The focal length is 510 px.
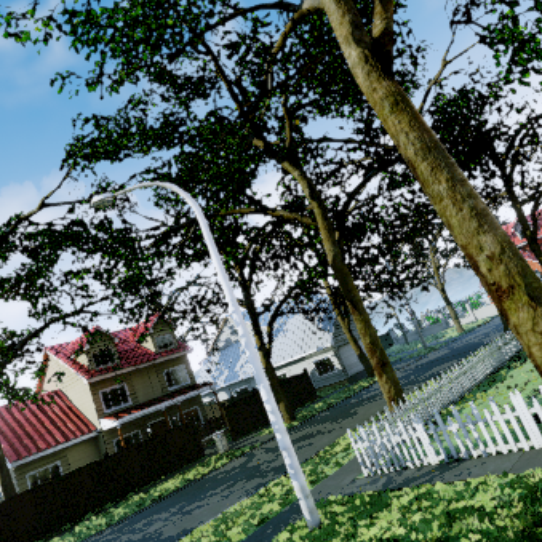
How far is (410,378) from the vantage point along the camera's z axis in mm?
30969

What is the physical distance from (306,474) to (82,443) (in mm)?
19400

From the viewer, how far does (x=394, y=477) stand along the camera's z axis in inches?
489

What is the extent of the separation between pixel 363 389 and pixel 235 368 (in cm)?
1755

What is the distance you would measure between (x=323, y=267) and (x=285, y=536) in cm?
1588

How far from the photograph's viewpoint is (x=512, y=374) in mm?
18408

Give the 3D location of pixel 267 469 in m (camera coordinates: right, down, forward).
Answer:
(-0.22, 7.26, 19.66)

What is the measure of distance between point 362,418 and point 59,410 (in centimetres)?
1946

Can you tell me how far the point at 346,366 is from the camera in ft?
137

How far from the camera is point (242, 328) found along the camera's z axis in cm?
1171

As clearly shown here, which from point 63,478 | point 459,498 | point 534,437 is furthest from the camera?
point 63,478

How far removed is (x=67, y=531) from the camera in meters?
22.0

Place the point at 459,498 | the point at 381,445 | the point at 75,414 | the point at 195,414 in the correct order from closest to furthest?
the point at 459,498 < the point at 381,445 < the point at 75,414 < the point at 195,414

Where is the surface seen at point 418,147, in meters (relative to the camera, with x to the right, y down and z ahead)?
(3.56, -3.07, 12.72)

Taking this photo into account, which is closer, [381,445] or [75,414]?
[381,445]

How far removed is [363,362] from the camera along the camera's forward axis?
1521 inches

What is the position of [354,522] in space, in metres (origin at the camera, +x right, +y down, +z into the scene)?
(1.58, 4.91, 10.73)

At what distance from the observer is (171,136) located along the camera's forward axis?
23597 millimetres

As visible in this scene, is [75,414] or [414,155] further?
[75,414]

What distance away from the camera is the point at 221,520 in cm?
1426

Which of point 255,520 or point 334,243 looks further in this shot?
point 334,243

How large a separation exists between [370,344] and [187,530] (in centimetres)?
973

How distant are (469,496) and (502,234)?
5.71m
